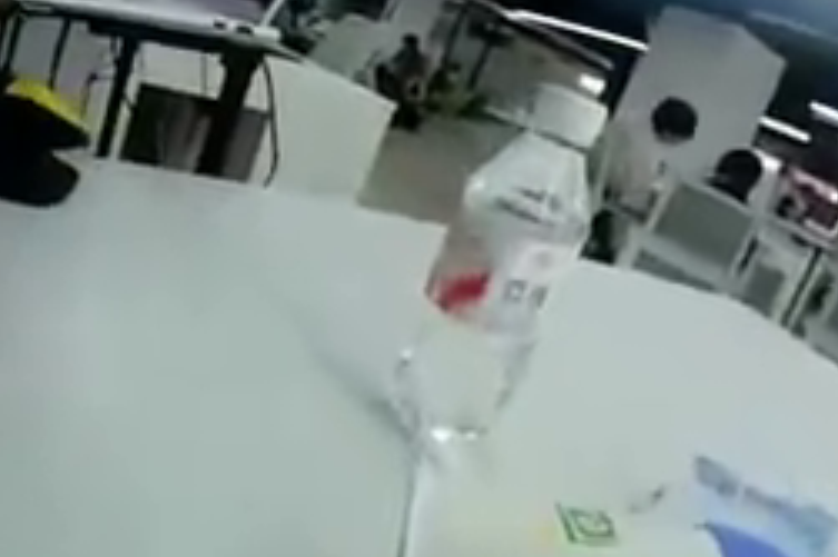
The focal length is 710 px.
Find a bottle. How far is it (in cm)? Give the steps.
Location: (512, 241)
Edge pixels: (445, 242), (549, 288)
Span in pixels = √((549 − 445)² + (288 − 242)²) = 114 px
Real span ≈ 5.1 cm
Depth = focal length × real span ÷ span in pixels = 710 × 5.1 ÷ 114 = 31.8 cm
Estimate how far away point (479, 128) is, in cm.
534.8
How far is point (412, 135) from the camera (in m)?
5.37
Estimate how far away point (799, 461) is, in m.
0.55
